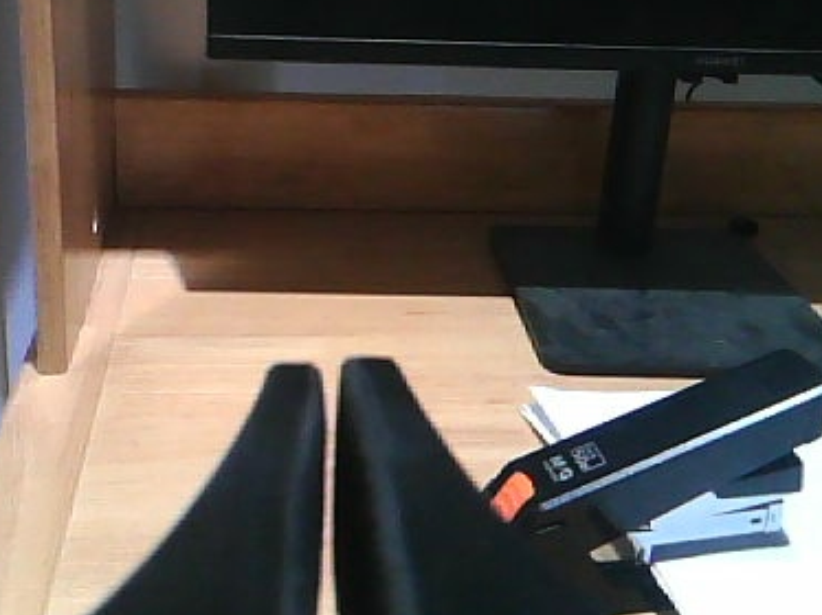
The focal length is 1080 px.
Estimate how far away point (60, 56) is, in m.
0.509
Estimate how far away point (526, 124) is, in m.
0.745
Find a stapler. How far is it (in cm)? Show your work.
Location: (684, 475)
Opposite edges: (643, 406), (705, 552)
Size in pixels = sqrt((705 - 643)^2 + (552 - 406)^2) = 159 px
Real size: about 6.3 cm
Distance = focal length * real size / size in pixels = 1080 * 6.3 / 159 = 42.8 cm
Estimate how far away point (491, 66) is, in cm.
56.9
